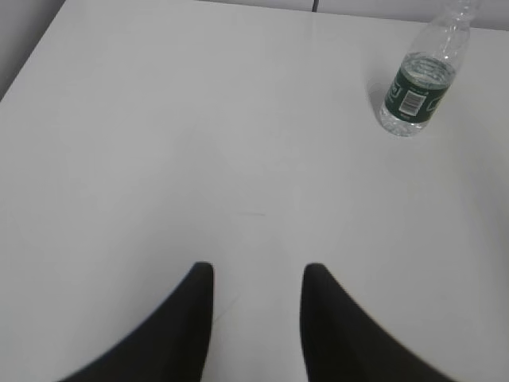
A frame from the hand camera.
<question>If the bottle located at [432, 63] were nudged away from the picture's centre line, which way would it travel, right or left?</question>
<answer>right</answer>
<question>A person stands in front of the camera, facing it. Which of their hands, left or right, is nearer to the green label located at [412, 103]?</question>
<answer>left</answer>
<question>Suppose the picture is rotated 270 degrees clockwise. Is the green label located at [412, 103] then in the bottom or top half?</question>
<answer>top</answer>
